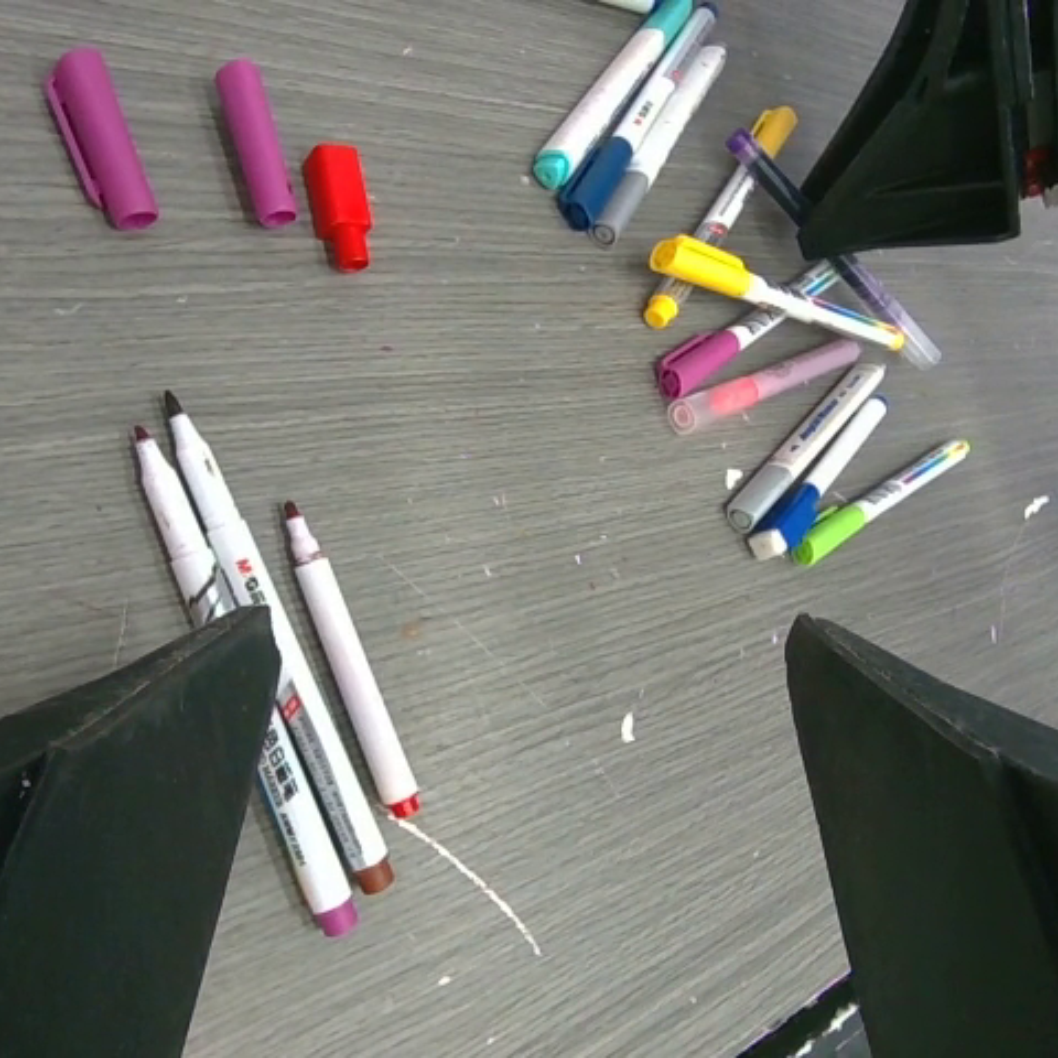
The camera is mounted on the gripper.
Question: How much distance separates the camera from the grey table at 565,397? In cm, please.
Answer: 28.7 cm or so.

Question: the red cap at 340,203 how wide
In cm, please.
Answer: 1.6 cm

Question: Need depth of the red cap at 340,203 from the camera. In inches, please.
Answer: Around 9.4 in.

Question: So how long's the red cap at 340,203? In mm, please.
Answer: Estimated 35 mm.

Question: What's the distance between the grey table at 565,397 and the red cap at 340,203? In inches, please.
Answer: Best guess: 3.6 in.

